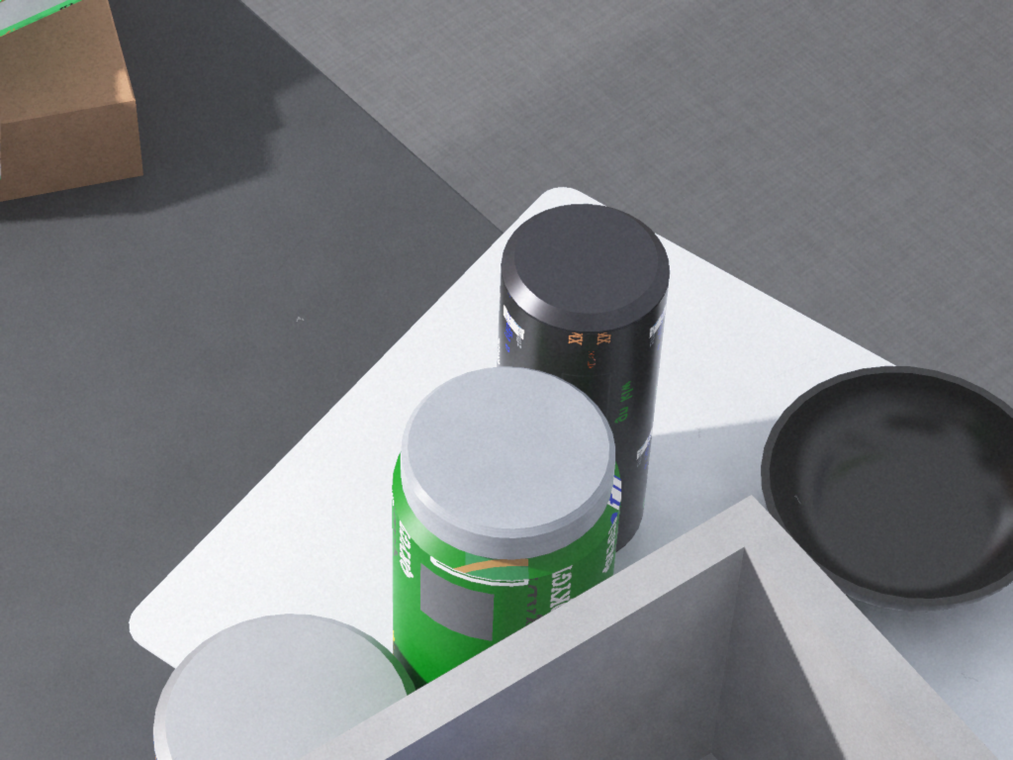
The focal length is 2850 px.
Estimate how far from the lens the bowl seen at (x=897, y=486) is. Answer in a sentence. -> The distance from the camera to the bowl seen at (x=897, y=486) is 1.001 m.
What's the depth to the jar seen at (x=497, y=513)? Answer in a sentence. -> Measured from the camera, the jar seen at (x=497, y=513) is 0.846 m away.
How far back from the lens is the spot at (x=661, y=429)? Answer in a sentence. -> The spot at (x=661, y=429) appears at a camera distance of 1.019 m.
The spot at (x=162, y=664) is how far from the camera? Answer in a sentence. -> The spot at (x=162, y=664) is at a depth of 0.953 m.
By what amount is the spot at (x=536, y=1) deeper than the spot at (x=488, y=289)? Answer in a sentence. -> The distance from the camera to the spot at (x=536, y=1) minus the distance to the spot at (x=488, y=289) comes out to 1.342 m.
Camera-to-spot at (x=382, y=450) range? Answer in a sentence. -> In camera coordinates, the spot at (x=382, y=450) has a depth of 1.010 m.
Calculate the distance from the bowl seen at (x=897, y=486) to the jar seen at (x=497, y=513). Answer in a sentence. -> A string stretched from the bowl seen at (x=897, y=486) to the jar seen at (x=497, y=513) would measure 0.209 m.
